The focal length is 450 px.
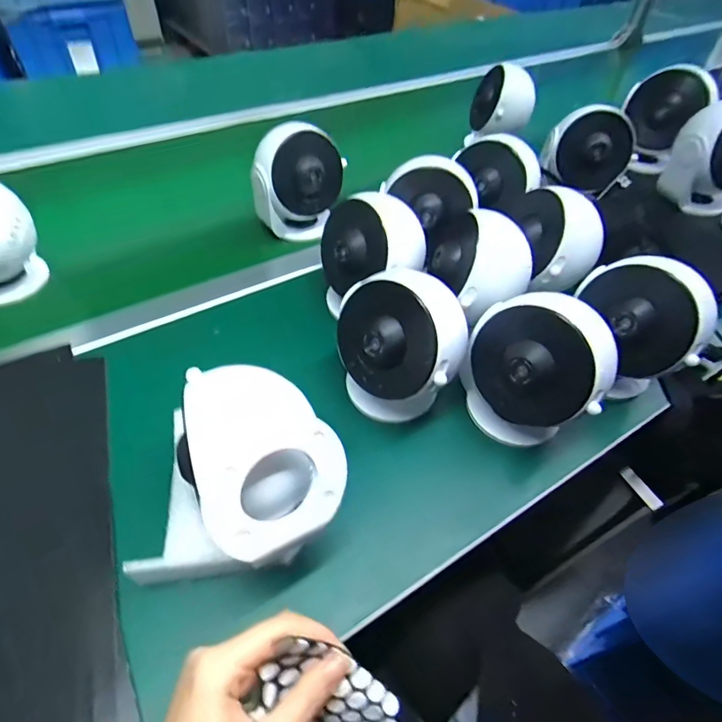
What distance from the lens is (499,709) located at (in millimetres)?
412

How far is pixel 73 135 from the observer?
0.979m

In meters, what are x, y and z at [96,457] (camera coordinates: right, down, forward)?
(-0.227, 0.083, 0.387)

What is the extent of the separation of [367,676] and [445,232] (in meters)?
0.392

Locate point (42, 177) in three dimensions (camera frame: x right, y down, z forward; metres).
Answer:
(-0.627, -0.361, 0.885)

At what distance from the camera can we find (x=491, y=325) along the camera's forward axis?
0.368 m

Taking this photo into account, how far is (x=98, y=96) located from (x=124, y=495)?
974 mm

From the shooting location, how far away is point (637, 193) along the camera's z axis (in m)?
0.640

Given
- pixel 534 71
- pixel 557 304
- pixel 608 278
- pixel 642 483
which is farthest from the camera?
pixel 534 71

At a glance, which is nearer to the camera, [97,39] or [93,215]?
[93,215]

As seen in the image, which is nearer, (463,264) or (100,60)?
(463,264)

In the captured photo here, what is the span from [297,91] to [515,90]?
19.53 inches

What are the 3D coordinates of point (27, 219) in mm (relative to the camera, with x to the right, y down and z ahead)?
(-354, -150, 478)

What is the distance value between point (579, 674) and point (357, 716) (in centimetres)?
59.3

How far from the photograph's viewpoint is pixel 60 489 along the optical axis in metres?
0.366

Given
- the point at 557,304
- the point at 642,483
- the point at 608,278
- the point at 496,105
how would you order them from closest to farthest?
1. the point at 557,304
2. the point at 608,278
3. the point at 642,483
4. the point at 496,105

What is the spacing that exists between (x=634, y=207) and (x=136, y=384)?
69.1 cm

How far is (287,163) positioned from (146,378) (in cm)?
28.6

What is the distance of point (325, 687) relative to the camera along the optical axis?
0.702ft

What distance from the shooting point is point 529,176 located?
1.679 ft

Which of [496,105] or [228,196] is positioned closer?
[496,105]

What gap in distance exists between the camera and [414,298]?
33.8cm

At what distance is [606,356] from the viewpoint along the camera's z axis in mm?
346
